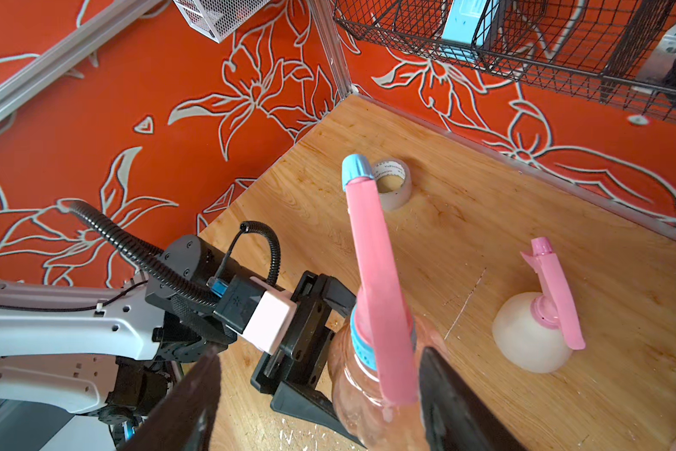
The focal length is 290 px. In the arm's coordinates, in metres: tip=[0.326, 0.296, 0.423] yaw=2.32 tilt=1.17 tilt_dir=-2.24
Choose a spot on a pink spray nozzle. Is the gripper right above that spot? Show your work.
Pink spray nozzle: at (554, 308)
Going straight down, the gripper lands at: (420, 429)
Gap right in the image ≈ 0.151 m
Gap up in the image ≈ 0.077 m
Image right, in the arm's axes = (cos(yaw), sin(yaw)) = (cos(2.32), sin(2.32)) = (-0.681, 0.732)
Image up, in the arm's axes = (-sin(yaw), cos(yaw)) = (-0.732, -0.681)
Move = gap right * image right + gap up * image up = 0.151 * (-0.681, 0.732) + 0.077 * (-0.732, -0.681) = (-0.159, 0.058) m
Target = tip + move = (0.326, 0.296) + (-0.159, 0.058) = (0.167, 0.354) m
Length of the move = sqrt((-0.159)^2 + 0.058^2) = 0.169 m
Lined up (within 0.02 m)? 0.169 >= 0.02, so no
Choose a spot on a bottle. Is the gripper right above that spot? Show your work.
Bottle: at (537, 331)
Going straight down, the gripper lands at: (420, 429)
Gap right in the image ≈ 0.145 m
Gap up in the image ≈ 0.072 m
Image right, in the arm's axes = (cos(yaw), sin(yaw)) = (cos(2.32), sin(2.32)) = (-0.681, 0.732)
Image up, in the arm's axes = (-sin(yaw), cos(yaw)) = (-0.732, -0.681)
Move = gap right * image right + gap up * image up = 0.145 * (-0.681, 0.732) + 0.072 * (-0.732, -0.681) = (-0.151, 0.057) m
Target = tip + move = (0.326, 0.296) + (-0.151, 0.057) = (0.175, 0.353) m
Length of the move = sqrt((-0.151)^2 + 0.057^2) = 0.161 m
Lined up (within 0.02 m)? 0.161 >= 0.02, so no
